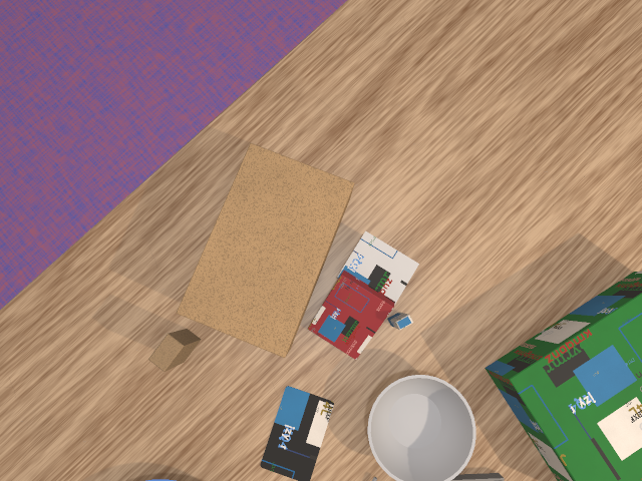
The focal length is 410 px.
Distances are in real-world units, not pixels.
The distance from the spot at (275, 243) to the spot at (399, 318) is 0.14 m.
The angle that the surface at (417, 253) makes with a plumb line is 90°.
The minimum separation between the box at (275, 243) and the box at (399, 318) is 0.08 m.
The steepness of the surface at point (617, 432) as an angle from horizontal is 0°.
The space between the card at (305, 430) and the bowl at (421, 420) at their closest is 0.04 m.
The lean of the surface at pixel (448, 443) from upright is 42°.
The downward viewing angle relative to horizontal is 83°.
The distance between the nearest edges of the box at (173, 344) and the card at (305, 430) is 0.10 m.
